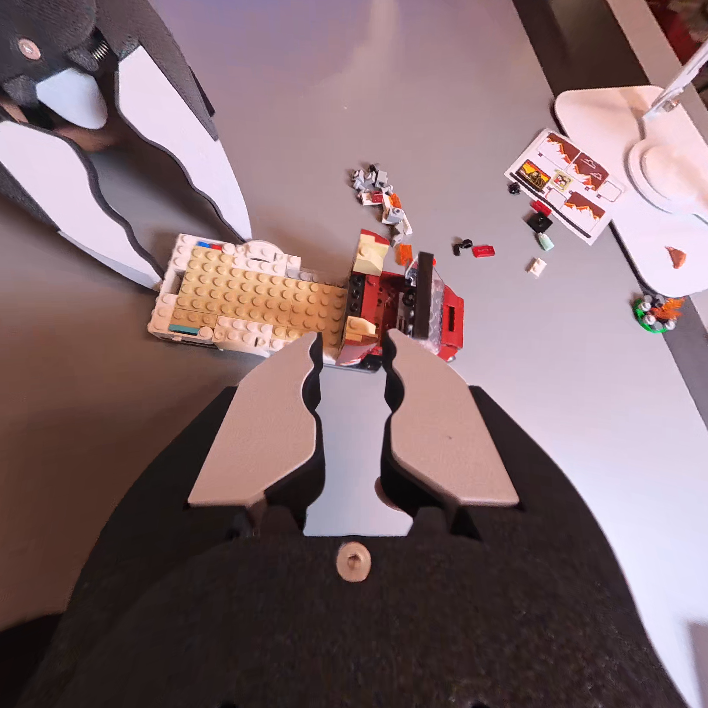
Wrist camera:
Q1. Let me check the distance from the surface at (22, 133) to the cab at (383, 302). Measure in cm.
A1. 17.6

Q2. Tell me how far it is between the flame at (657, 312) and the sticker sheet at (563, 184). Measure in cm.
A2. 13.6

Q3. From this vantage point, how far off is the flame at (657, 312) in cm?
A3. 24.1

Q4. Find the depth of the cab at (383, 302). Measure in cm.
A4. 17.3

